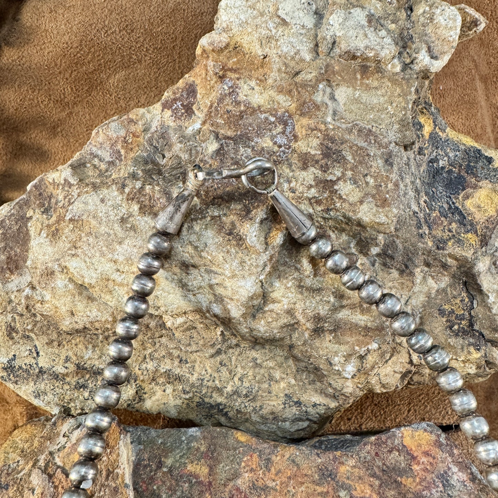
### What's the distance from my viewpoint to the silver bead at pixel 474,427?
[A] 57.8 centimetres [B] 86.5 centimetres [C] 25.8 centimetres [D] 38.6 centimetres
[C] 25.8 centimetres

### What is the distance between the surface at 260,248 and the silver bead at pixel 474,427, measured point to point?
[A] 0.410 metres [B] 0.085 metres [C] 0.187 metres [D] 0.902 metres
[B] 0.085 metres

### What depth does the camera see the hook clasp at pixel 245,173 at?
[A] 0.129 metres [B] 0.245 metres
[B] 0.245 metres

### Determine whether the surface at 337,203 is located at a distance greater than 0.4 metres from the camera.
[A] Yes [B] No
[B] No

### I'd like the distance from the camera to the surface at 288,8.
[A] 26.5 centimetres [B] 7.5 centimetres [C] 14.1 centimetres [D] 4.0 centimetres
[A] 26.5 centimetres

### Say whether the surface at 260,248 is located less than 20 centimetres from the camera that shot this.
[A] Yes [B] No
[B] No

